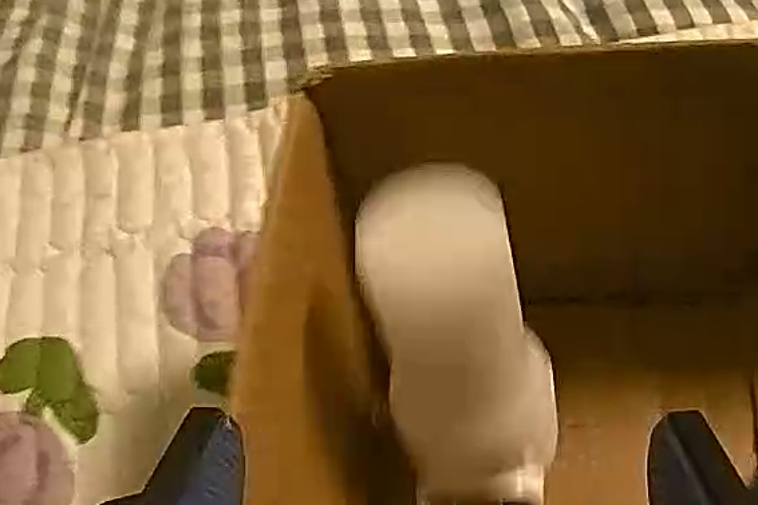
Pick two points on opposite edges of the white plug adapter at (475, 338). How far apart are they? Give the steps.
Physical size: about 3.3 cm
Opposite edges: (386, 359), (528, 326)
Apparent size = sqrt((528 - 386)^2 + (359 - 326)^2) = 146 px
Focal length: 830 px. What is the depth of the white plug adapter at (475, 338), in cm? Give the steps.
Distance = focal length * physical size / apparent size = 830 * 3.3 / 146 = 18.8 cm
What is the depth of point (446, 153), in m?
0.207
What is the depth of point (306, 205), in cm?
18.2
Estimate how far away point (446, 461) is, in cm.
20.1
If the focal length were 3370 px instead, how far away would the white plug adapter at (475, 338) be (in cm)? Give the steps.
Distance = focal length * physical size / apparent size = 3370 * 3.3 / 146 = 76.2 cm
